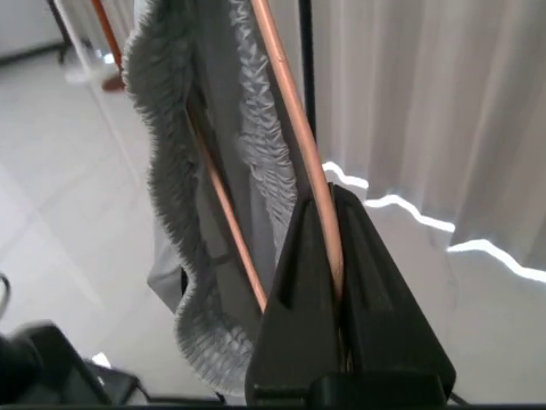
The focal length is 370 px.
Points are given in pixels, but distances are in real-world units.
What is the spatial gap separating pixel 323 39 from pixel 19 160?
6.362ft

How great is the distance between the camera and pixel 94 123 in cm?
246.4

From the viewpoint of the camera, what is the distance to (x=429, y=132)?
132.0cm

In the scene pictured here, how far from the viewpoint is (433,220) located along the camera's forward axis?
1.51 m

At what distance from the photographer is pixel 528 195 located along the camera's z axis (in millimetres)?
1153

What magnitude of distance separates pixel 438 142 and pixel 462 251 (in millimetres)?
443

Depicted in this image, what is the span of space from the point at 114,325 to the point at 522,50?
5.138 feet

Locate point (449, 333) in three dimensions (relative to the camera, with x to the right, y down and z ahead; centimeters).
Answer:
(58.5, 42.3, 117.1)

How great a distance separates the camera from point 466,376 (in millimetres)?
1068

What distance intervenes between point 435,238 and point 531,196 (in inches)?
15.91

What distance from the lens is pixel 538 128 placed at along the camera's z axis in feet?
3.36

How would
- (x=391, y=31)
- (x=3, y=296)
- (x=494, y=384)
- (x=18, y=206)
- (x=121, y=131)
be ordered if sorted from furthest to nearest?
(x=121, y=131) → (x=18, y=206) → (x=3, y=296) → (x=391, y=31) → (x=494, y=384)

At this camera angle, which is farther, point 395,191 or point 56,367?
point 395,191

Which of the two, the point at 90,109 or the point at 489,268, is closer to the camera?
the point at 489,268

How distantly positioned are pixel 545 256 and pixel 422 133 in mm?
609

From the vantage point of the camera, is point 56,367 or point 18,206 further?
point 18,206

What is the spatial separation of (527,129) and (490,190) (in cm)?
26.1

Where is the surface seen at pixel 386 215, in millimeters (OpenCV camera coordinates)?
(503, 48, 1602)

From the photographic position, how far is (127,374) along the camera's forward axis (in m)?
1.19

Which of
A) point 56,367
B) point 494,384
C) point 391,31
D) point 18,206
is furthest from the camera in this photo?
point 18,206

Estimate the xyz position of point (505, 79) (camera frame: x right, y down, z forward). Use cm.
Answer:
(67.9, -36.8, 102.2)

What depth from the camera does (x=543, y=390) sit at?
1.01 m

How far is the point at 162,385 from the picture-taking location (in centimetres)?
116.4
